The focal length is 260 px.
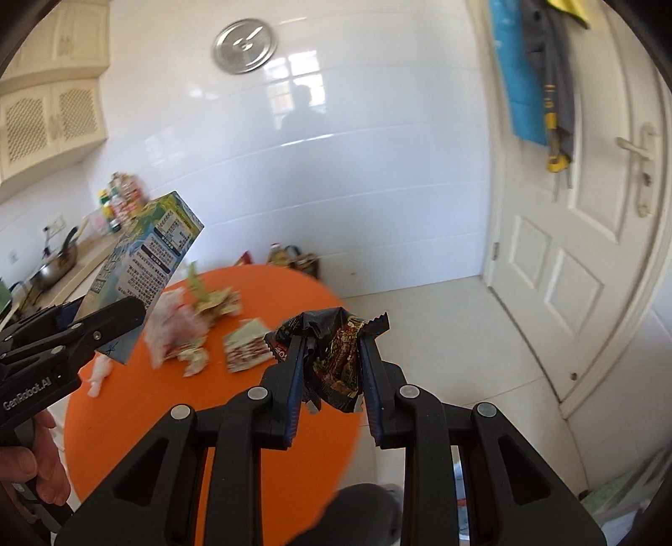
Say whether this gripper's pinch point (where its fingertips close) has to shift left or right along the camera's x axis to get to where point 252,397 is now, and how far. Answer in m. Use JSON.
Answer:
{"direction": "left", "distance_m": 0.025}

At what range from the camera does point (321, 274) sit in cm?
144.9

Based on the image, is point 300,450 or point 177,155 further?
point 177,155

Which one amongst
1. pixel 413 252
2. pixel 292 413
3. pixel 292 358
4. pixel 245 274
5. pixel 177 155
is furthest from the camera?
pixel 413 252

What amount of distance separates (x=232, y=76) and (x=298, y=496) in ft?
4.478

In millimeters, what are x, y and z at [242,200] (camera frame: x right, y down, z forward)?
(-431, -380, 1201)

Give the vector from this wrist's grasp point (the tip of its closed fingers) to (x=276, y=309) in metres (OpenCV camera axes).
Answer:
(-0.087, 0.016, 0.279)

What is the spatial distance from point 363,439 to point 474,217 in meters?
1.233

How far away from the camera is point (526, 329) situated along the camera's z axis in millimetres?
984

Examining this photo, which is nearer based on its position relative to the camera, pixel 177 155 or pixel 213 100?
pixel 213 100

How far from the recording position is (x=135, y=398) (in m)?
0.280

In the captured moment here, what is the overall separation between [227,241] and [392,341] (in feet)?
3.287

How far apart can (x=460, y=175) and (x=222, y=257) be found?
4.440 feet

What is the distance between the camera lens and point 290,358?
0.311 ft

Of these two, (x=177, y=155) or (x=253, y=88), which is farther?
(x=177, y=155)

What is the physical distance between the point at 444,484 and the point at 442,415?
24 mm

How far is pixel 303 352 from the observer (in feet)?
0.336

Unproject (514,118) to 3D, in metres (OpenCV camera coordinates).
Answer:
(0.708, -0.608, 0.664)

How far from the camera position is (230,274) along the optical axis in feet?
1.746

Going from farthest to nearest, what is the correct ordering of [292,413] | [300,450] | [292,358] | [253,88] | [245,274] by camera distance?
[253,88] → [245,274] → [300,450] → [292,358] → [292,413]

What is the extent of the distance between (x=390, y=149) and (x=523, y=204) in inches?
26.46

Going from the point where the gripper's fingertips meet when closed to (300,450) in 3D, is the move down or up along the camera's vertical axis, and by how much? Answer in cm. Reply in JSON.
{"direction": "down", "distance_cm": 13.5}

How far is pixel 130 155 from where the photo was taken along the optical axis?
1003 mm

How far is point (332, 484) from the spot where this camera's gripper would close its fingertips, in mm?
157

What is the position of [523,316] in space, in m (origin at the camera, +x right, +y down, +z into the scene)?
(0.959, 0.197, 1.008)

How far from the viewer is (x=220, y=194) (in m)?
1.178

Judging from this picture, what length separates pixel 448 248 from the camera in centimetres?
136.3
